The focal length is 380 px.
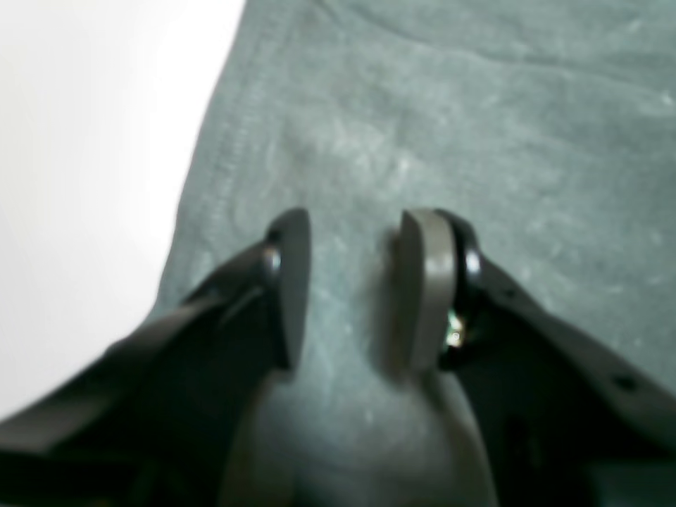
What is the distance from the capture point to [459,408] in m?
0.114

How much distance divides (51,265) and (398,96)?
0.140 meters

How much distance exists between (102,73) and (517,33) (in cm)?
15.7

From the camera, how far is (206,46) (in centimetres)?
14.9

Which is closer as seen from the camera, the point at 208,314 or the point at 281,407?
the point at 208,314

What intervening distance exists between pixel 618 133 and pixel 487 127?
0.140ft

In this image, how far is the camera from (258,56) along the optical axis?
145 mm

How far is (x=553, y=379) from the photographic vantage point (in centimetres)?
6.3

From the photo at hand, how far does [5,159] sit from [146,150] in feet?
0.194

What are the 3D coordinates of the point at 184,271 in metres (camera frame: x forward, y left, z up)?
(0.136, 0.053, -0.006)

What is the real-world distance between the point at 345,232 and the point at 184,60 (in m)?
0.093

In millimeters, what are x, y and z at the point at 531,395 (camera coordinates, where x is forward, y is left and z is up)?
(68, -36, -26)

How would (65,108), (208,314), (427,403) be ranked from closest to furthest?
(208,314) < (427,403) < (65,108)

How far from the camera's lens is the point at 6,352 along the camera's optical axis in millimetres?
143

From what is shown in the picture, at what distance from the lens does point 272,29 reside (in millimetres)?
146

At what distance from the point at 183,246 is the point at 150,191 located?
2.5cm

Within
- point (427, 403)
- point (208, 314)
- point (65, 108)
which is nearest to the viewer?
point (208, 314)

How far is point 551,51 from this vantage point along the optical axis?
0.129m

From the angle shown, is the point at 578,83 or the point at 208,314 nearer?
the point at 208,314

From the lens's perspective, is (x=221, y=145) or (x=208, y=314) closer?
(x=208, y=314)

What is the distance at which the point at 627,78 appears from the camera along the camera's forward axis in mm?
124

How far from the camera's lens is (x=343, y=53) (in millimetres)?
142

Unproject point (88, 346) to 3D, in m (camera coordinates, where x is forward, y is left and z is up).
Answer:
(0.138, 0.087, -0.033)
